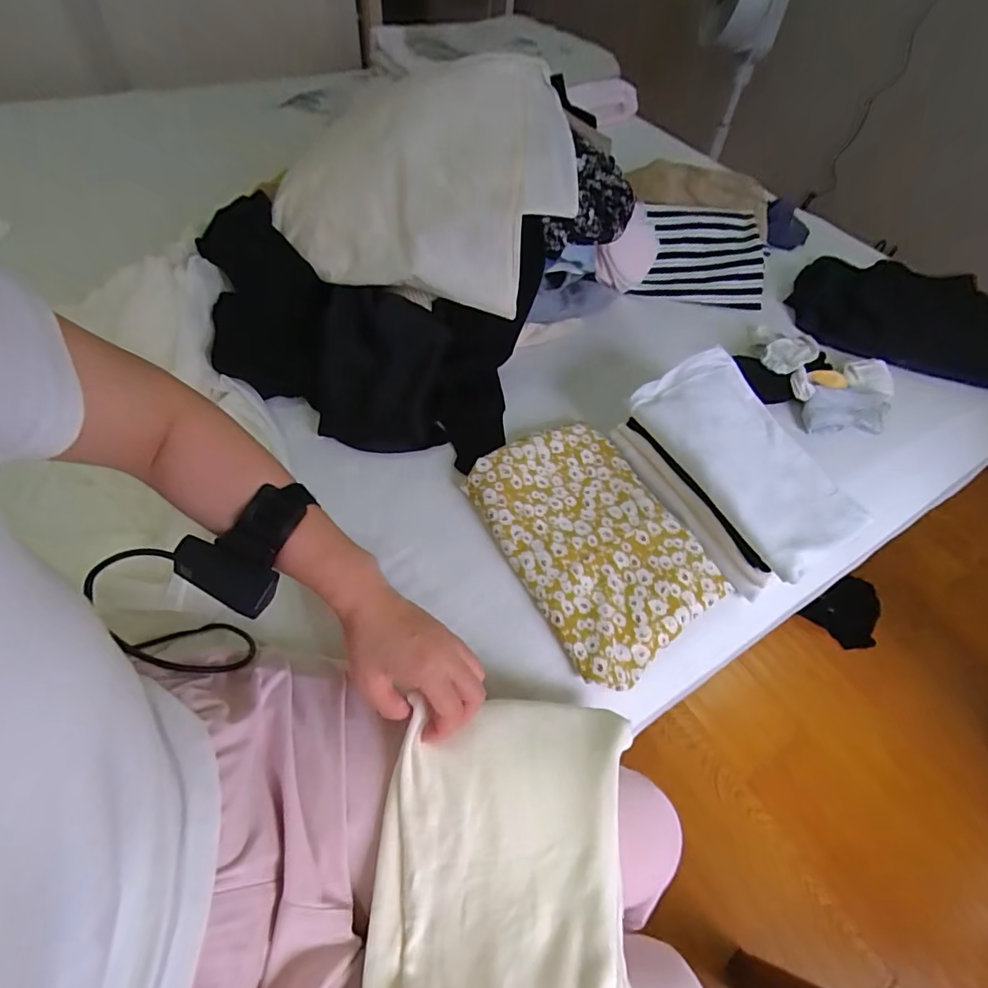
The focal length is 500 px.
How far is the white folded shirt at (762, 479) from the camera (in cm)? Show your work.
Opposite edges: (667, 372), (824, 553)
Real size ≈ 26.4 cm
Size in pixels = sqrt((824 - 667)^2 + (553 - 372)^2) = 240 px
Depth = focal length * real size / size in pixels = 500 * 26.4 / 240 = 55.0 cm
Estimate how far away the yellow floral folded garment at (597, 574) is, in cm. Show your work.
Opposite edges: (480, 458), (641, 676)
Real size ≈ 30.1 cm
Size in pixels = sqrt((641 - 480)^2 + (676 - 458)^2) = 271 px
Depth = focal length * real size / size in pixels = 500 * 30.1 / 271 = 55.5 cm
